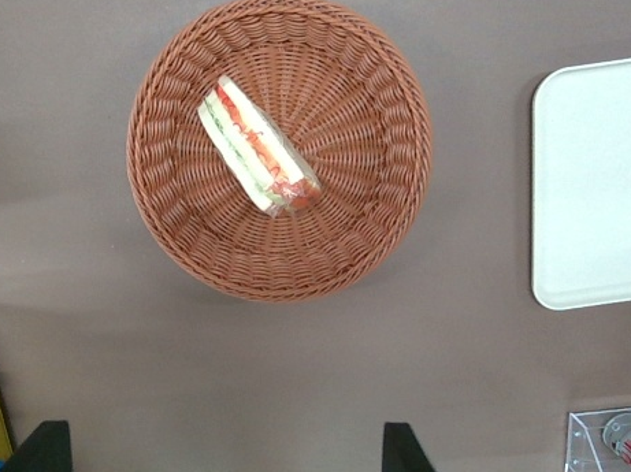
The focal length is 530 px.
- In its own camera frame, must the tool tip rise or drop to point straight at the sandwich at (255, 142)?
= up
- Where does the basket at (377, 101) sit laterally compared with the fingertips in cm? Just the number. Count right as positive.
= 12.1
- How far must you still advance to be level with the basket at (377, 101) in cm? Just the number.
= 39.6
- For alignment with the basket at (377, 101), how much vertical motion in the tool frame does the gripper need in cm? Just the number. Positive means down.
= -14.7
